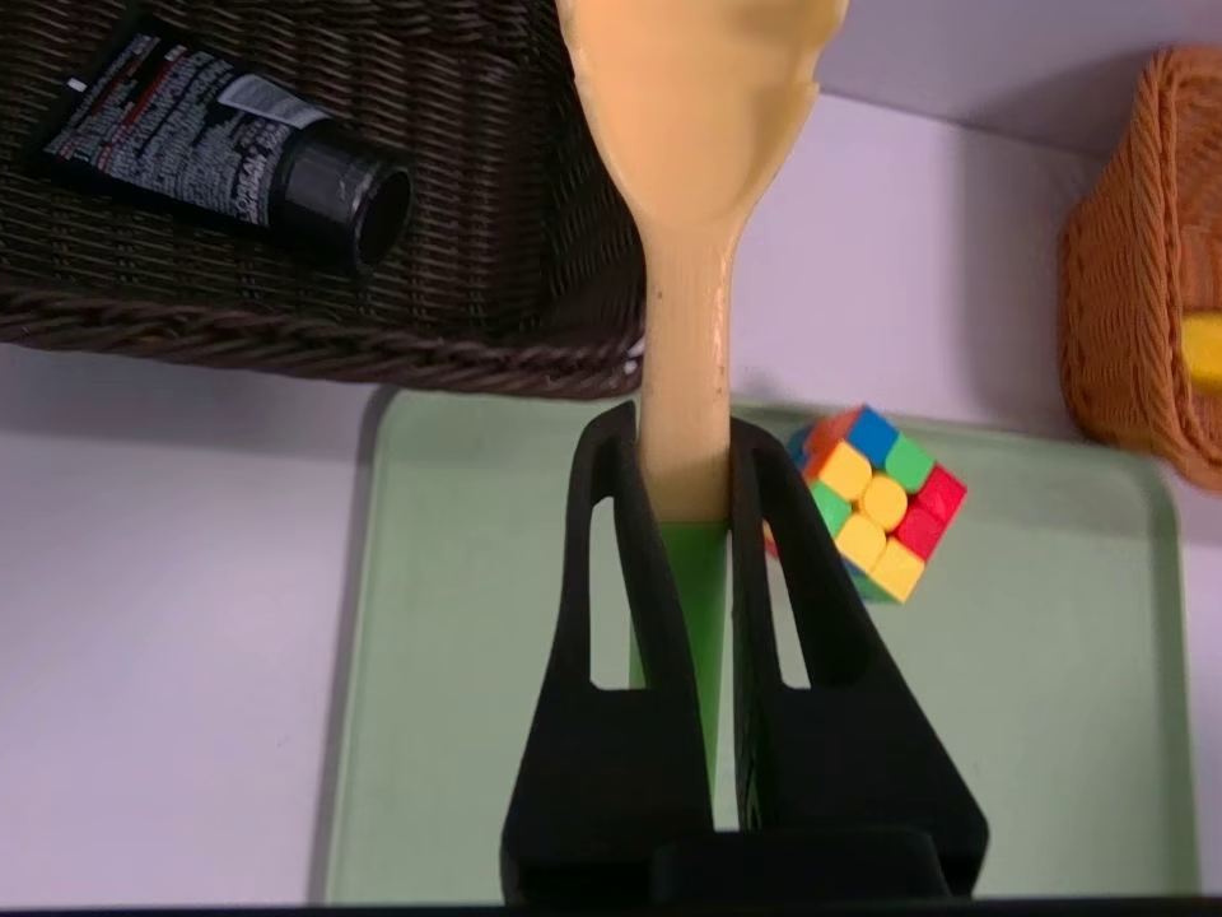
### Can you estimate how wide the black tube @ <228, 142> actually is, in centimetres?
5.7 cm.

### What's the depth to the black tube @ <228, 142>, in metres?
0.280 m.

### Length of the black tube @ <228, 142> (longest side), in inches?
5.3 in.

